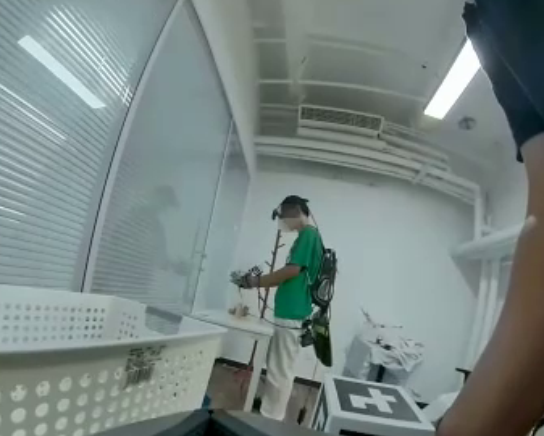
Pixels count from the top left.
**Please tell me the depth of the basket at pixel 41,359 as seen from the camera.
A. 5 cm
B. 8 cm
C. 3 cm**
B

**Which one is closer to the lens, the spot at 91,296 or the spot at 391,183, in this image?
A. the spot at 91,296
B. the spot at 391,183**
A

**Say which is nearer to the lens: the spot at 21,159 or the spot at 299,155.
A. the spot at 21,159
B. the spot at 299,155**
A

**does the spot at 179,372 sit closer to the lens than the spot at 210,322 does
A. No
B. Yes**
B

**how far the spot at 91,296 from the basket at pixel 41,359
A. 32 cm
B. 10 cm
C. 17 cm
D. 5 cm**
A

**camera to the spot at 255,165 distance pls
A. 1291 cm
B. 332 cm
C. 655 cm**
B

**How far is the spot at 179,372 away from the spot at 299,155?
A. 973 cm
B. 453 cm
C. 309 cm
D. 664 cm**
C

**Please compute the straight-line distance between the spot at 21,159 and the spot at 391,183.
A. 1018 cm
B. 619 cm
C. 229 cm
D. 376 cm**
D

